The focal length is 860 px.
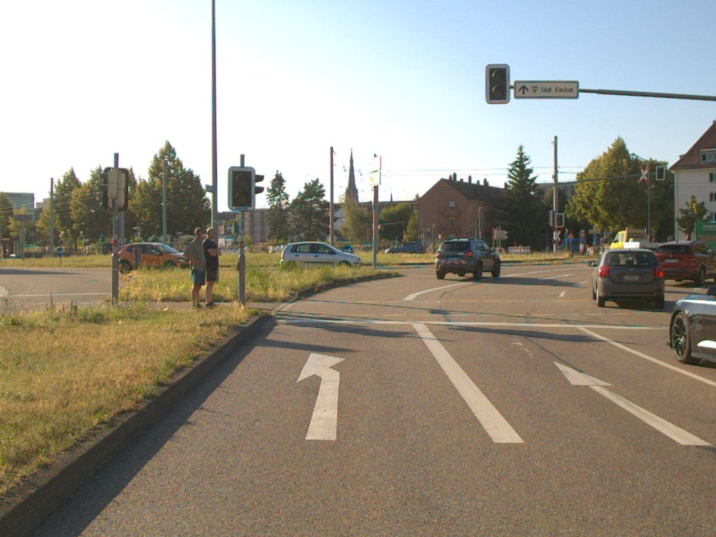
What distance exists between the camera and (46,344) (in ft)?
37.0

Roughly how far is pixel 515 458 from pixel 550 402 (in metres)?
2.37

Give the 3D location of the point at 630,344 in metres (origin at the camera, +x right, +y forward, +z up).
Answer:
(4.33, 13.66, -1.15)

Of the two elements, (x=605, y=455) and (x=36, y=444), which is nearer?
(x=36, y=444)

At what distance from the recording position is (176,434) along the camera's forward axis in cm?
692

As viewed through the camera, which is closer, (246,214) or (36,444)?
(36,444)

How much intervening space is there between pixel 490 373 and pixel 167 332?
4.96m

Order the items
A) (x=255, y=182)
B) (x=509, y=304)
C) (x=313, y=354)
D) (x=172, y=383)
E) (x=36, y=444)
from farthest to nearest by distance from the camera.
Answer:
(x=509, y=304) → (x=255, y=182) → (x=313, y=354) → (x=172, y=383) → (x=36, y=444)

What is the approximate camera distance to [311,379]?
9.66m

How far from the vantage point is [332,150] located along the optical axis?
70012 mm

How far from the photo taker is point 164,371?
8.61m

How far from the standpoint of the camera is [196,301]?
19497mm

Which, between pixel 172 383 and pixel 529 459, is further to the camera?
pixel 172 383

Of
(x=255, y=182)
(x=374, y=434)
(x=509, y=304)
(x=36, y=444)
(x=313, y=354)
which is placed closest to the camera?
(x=36, y=444)

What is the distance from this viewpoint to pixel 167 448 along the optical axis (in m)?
6.35

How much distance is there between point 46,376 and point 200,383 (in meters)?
1.60

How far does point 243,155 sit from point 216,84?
20.5 feet

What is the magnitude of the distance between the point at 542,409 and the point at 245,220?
44.1ft

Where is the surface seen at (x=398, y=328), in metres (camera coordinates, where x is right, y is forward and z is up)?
(0.75, 15.75, -1.04)

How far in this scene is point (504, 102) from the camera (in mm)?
22723

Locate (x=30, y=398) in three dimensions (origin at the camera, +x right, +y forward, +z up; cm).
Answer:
(-278, 736, -105)

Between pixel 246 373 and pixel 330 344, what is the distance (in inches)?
125

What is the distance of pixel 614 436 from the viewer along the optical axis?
7.05 metres
